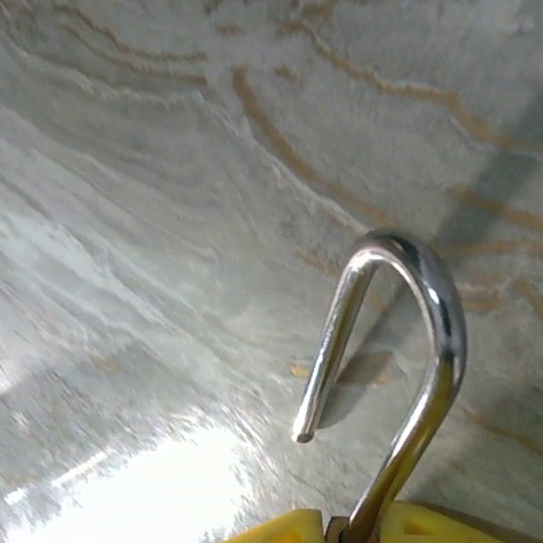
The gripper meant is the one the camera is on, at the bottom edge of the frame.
Operator: In order to align with the padlock located at x=447, y=350, should the arm translate left or right?
Robot: Right, that's it.
Operator: what is distance of the padlock located at x=447, y=350 to the camera
Robot: Estimated at 6.3 centimeters.
